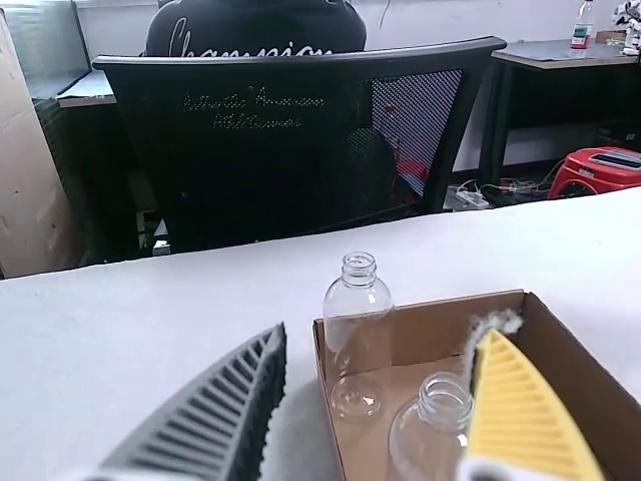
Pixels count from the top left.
Query: What's the as-the-crow-flies distance from the surface at (447, 321) to the surface at (344, 398), in millimeters? Roughly is fine.
Result: Around 102 mm, point to point.
Query: How far does the camera sit from the surface at (344, 398), in millimeters? Roughly is fine.
Result: Its depth is about 336 mm.
Query: Determine whether the surface at (94, 50) or the surface at (447, 321) is closer to the camera.
Result: Pretty sure it's the surface at (447, 321).
